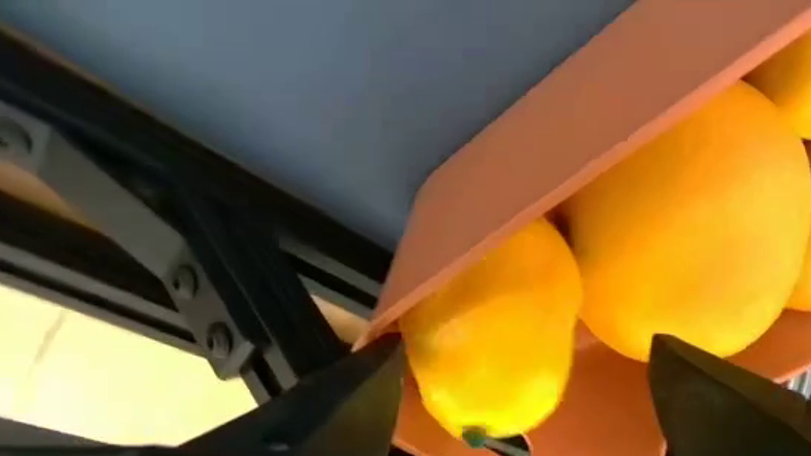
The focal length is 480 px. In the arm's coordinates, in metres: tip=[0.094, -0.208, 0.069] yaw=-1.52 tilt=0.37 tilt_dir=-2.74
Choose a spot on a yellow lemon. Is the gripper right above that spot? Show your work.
Yellow lemon: at (488, 343)
Spot straight below the gripper: (510, 354)
Gap right in the picture ≈ -0.005 m
Gap up in the picture ≈ 0.004 m
Picture right, in the arm's axes = (cos(yaw), sin(yaw)) = (cos(-1.52), sin(-1.52)) = (0.051, -0.999)
Picture up, in the arm's axes = (-sin(yaw), cos(yaw)) = (0.999, 0.051)
Move = gap right · picture right + gap up · picture up = -0.005 · (0.051, -0.999) + 0.004 · (0.999, 0.051) = (0.004, 0.005) m
Goal = tip + move = (0.094, -0.208) + (0.004, 0.005) = (0.098, -0.203) m
Length of the move = √(0.004² + 0.005²) = 0.006 m
Lined up (within 0.02 m)? 0.006 < 0.02, so yes
